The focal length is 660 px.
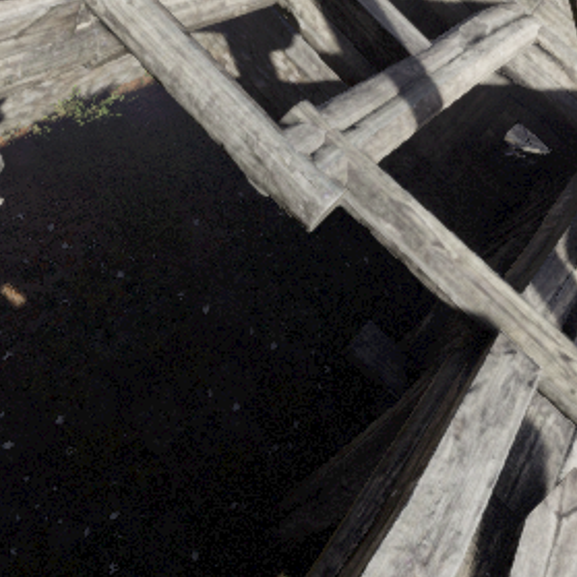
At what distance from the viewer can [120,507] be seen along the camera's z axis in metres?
8.66

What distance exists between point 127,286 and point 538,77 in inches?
248

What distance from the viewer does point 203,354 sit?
9855 mm

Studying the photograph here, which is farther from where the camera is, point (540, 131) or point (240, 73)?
point (240, 73)

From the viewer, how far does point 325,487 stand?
7.21 meters

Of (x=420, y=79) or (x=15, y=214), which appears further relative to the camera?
(x=15, y=214)

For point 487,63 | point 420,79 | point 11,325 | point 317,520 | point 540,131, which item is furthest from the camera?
point 11,325

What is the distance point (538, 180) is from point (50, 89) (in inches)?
289

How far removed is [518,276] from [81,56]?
3.87 m

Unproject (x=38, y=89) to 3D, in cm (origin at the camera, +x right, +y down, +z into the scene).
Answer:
(-361, -297, 1008)

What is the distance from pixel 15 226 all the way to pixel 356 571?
773 cm

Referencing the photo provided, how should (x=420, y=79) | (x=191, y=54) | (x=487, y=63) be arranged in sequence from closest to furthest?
(x=191, y=54)
(x=420, y=79)
(x=487, y=63)

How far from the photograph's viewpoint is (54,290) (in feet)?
31.4

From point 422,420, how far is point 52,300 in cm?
638

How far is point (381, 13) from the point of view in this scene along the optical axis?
5.93m

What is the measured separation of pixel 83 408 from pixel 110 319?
48.1 inches

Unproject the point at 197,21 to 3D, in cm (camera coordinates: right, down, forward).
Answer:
(-80, -235, 571)

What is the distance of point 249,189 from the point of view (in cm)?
1152

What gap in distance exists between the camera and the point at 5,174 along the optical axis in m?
10.1

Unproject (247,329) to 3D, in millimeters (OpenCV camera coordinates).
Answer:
(-542, 535, 10258)

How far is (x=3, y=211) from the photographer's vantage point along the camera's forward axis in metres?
9.80

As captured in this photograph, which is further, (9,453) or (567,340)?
(9,453)

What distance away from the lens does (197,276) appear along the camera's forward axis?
10.4 metres
